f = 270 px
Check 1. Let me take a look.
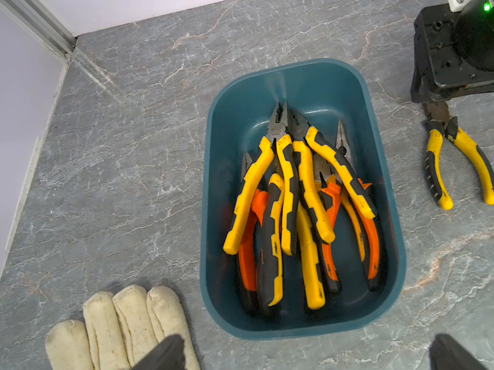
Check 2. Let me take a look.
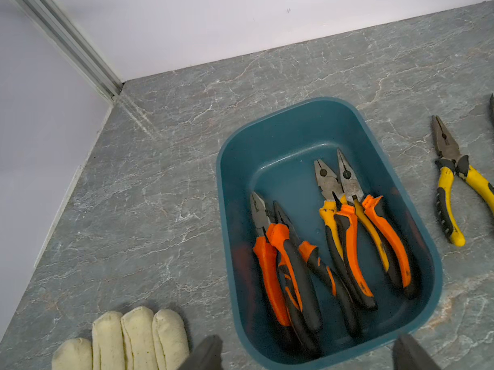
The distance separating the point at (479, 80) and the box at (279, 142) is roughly 277 mm.
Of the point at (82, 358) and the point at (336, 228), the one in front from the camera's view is the point at (336, 228).
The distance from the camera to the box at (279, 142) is 344 mm.
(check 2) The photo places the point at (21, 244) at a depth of 480 mm.
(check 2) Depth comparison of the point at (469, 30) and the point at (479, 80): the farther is the point at (469, 30).
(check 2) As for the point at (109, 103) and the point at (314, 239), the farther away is the point at (109, 103).
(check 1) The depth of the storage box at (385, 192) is 205 mm.
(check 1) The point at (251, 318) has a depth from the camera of 245 mm.
